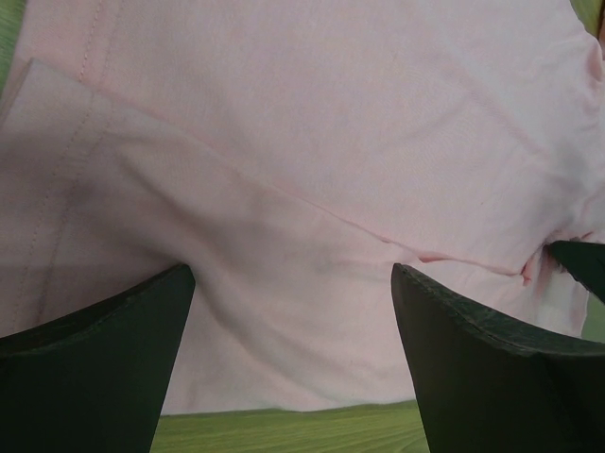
### Work out which of the point at (50, 64) and the point at (161, 132) is closer to the camera.
Measured from the camera, the closer of the point at (50, 64) and the point at (161, 132) is the point at (50, 64).

### Between the point at (295, 25) and the hem located at (55, 117), what's the distance? (in inches)
The distance of the point at (295, 25) from the hem located at (55, 117) is about 4 inches.

### Can you tell how far the point at (295, 25) is from the camera? (in inches)
The z-distance from the camera to the point at (295, 25) is 6 inches.

### The hem located at (55, 117) closer than 9 inches to the lens? Answer yes or no.
Yes.

